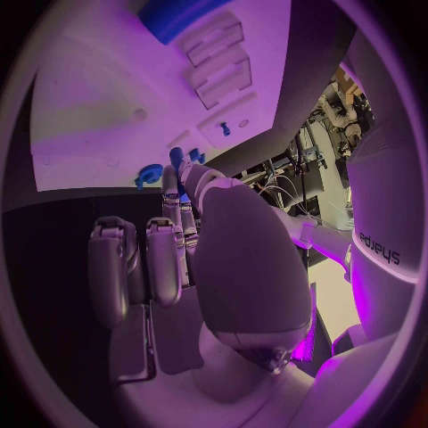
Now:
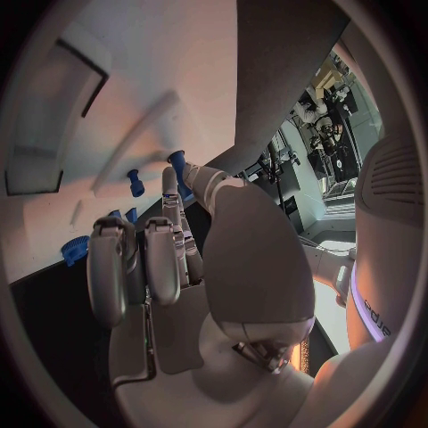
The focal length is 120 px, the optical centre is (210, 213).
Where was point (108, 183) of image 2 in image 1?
[209, 123]
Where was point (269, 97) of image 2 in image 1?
[295, 99]
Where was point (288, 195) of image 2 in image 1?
[311, 194]
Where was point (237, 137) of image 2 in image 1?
[274, 121]
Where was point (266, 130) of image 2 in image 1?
[294, 122]
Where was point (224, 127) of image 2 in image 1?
[268, 113]
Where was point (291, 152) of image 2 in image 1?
[318, 152]
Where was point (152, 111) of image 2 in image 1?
[245, 96]
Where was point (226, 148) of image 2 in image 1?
[264, 129]
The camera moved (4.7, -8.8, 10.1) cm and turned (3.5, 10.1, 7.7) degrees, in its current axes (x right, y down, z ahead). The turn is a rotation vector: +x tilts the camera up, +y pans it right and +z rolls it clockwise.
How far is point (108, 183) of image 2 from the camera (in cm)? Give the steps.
Match in image 1: (209, 123)
Lens distortion: too large to triangulate
Estimated depth ≈ 8.8 cm
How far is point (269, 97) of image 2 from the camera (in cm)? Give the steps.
Match in image 1: (295, 99)
Lens distortion: too large to triangulate
Estimated depth ≈ 12.5 cm
